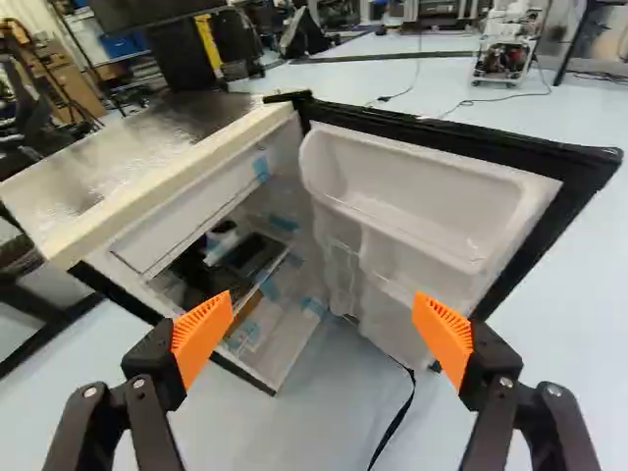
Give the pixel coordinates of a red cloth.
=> Not in frame.
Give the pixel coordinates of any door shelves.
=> (413, 211)
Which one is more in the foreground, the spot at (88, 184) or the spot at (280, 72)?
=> spot at (88, 184)
